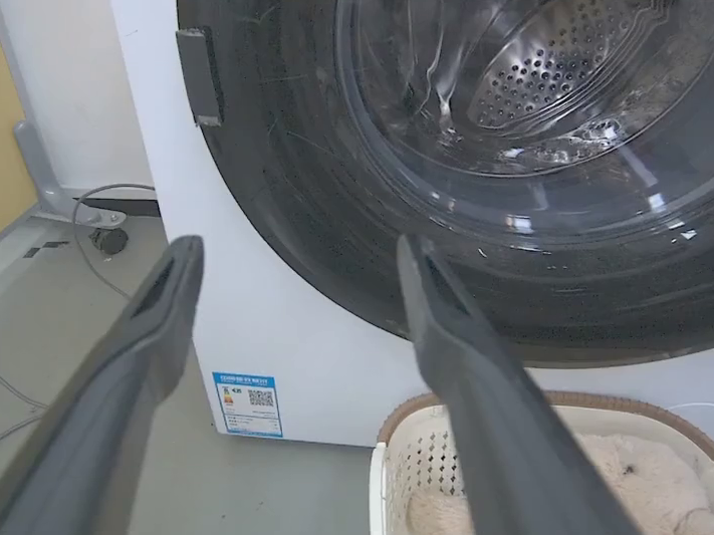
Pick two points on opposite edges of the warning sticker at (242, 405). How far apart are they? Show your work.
True span: about 6.9 cm
Opposite edges: (219, 405), (277, 405)
Span in the image = 277 - 219 = 58 px
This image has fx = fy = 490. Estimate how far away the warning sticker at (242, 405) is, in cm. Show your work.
Depth = focal length * true span / span in the image = 490 * 6.9 / 58 = 58.3 cm
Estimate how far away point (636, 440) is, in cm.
42.9
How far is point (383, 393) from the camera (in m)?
0.513
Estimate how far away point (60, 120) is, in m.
1.022
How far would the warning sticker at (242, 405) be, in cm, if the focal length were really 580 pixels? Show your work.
Depth = focal length * true span / span in the image = 580 * 6.9 / 58 = 69.0 cm
